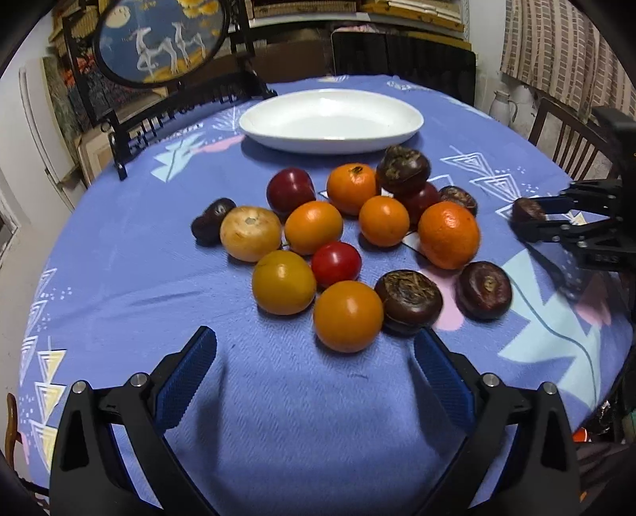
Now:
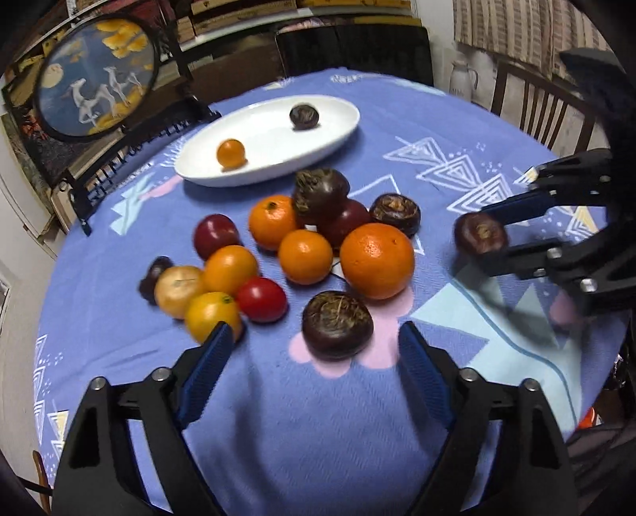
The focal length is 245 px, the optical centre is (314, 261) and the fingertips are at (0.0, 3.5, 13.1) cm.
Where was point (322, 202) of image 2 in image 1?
[409, 175]
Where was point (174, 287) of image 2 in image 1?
[246, 223]
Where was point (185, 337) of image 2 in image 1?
[240, 281]
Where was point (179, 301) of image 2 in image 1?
[251, 237]
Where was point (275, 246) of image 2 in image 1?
[355, 207]
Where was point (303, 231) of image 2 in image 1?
[387, 197]
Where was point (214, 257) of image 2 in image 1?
[298, 203]
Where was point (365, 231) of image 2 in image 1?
[446, 205]
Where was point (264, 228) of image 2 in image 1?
[348, 189]
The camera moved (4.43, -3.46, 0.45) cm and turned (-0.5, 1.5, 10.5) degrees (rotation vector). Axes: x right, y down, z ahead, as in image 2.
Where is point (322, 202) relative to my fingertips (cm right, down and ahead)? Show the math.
In image 1: (409, 175)
Lens distortion: too large to triangulate
Depth by eye ≈ 14.5 cm
Right of the camera = (x - centre x) · depth / focal length = (322 - 314) · 14.5 / 245 = 0.5 cm
Down from the camera = (y - centre y) · depth / focal length = (202 - 261) · 14.5 / 245 = -3.5 cm
Offset = (right, down, depth) - fingertips = (0.5, -3.5, 14.5) - (0.0, 3.5, 13.1) = (0.5, -7.0, 1.4) cm
Between the fingers? no
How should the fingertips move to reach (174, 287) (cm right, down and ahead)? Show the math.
In image 1: (246, 223)
Lens distortion: too large to triangulate
Depth by eye ≈ 14.8 cm
Right of the camera ≈ -9.7 cm
Down from the camera ≈ 1.8 cm
Offset = (right, down, depth) - fingertips = (-9.7, 1.8, 14.8) - (0.0, 3.5, 13.1) = (-9.7, -1.7, 1.7) cm
Between the fingers? no
